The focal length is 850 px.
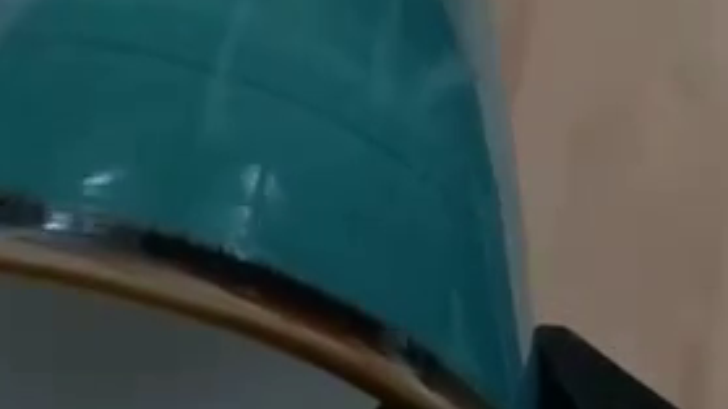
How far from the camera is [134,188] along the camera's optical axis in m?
0.066

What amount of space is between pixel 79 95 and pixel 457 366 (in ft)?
0.131

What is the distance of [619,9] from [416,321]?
240mm

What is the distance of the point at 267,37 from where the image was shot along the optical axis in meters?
0.083

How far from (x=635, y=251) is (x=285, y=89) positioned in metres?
0.208

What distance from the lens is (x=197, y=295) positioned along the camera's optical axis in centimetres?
6.5

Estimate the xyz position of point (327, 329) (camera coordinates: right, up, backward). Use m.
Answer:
(-0.003, -0.010, -0.068)

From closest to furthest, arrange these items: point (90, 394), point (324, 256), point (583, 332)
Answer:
1. point (324, 256)
2. point (90, 394)
3. point (583, 332)

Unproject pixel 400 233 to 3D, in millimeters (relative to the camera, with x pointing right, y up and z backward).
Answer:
(4, -3, -80)

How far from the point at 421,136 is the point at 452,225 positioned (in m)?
0.010

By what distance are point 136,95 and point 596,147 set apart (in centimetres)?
21.6

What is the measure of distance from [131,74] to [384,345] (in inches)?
1.25

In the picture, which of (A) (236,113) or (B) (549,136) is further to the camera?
(B) (549,136)

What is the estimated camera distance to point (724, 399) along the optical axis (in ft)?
0.867

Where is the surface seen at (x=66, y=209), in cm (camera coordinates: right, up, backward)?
(-2.2, 0.0, -6.4)

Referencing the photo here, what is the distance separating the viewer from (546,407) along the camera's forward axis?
8.6 centimetres

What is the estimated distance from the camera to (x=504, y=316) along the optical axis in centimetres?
9.4

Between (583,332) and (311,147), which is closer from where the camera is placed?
(311,147)

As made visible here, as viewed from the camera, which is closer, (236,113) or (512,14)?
(236,113)

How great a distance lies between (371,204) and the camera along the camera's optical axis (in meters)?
0.079

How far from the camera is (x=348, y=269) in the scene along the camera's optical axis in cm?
7.3

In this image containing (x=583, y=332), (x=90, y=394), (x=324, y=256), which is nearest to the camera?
(x=324, y=256)

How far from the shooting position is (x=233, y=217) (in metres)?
0.068
